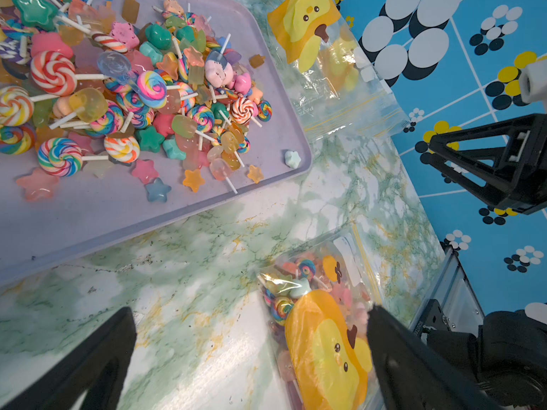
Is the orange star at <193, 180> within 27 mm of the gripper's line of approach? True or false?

false

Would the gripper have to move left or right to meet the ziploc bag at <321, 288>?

right

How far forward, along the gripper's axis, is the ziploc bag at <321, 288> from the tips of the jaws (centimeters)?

about 12.2 cm

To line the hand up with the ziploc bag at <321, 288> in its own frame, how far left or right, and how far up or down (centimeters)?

right 8.2 cm and down 12.4 cm

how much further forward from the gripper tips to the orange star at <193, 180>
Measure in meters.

about 0.151 m

